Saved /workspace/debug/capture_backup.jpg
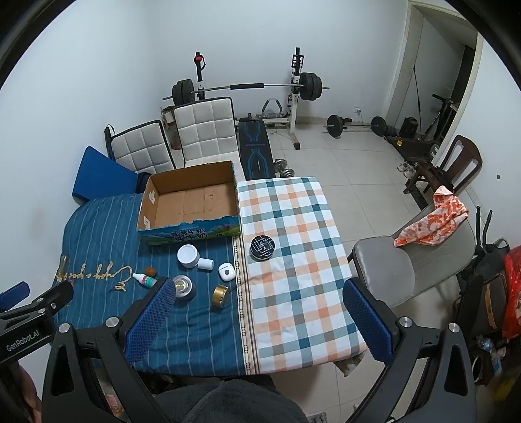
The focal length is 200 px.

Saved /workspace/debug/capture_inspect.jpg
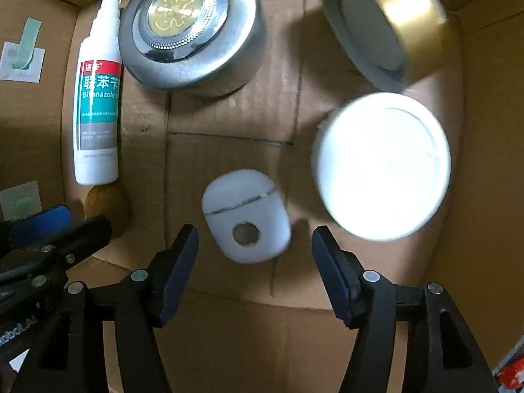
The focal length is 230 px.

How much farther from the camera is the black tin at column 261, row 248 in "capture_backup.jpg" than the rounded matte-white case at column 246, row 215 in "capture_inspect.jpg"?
46.8 centimetres

